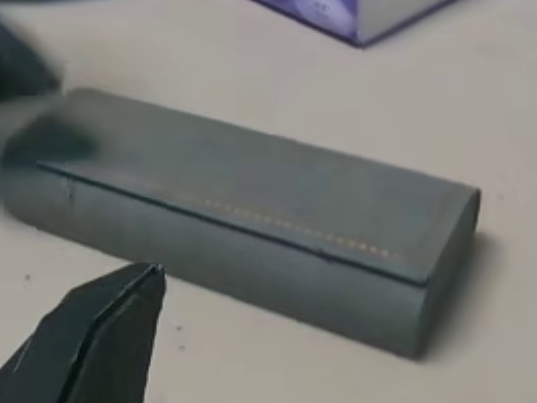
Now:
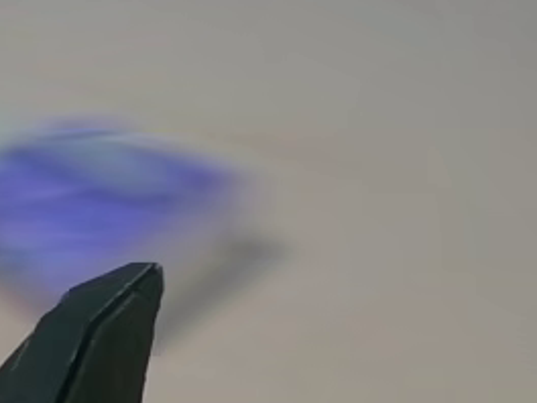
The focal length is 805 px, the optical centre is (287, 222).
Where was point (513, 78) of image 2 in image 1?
out of view
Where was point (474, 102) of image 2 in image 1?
out of view
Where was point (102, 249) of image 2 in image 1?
out of view
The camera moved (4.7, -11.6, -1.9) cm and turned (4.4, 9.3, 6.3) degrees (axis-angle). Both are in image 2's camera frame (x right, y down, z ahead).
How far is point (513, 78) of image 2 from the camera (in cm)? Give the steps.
Same point in image 1: out of view, so can't triangulate
Estimated depth ≈ 63.8 cm
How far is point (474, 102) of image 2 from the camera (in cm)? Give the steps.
Same point in image 1: out of view, so can't triangulate
Estimated depth ≈ 60.2 cm
